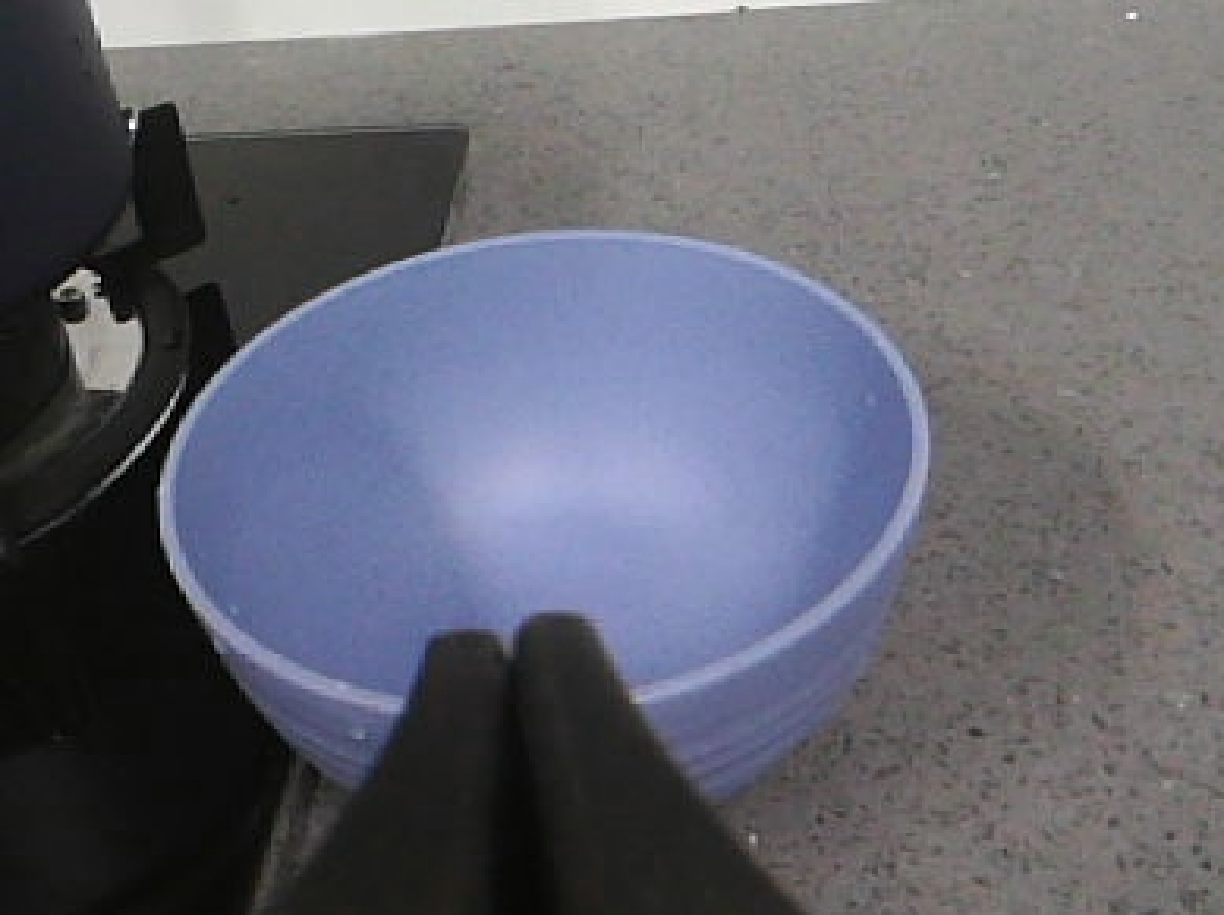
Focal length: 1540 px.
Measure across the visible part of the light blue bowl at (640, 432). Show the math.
Physical size ≈ 14.1 cm
Opposite edges: (161, 498), (913, 523)
Apparent size = √((913 - 161)² + (523 - 498)²) = 752 px
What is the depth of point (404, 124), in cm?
58.6
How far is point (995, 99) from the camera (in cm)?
55.3
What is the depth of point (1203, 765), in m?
0.310
